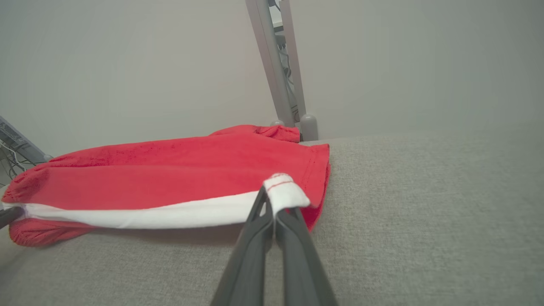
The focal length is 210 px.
<question>Which of pixel column 236, row 101 or pixel column 389, row 192 is the shorter distance from the camera?</question>
<answer>Pixel column 389, row 192</answer>
<question>Which of pixel column 331, row 199 or pixel column 403, row 80 is the shorter distance from the camera?</question>
<answer>Pixel column 331, row 199</answer>
<question>Which of pixel column 212, row 48 or pixel column 53, row 87 is the shorter distance from the camera?</question>
<answer>Pixel column 212, row 48</answer>
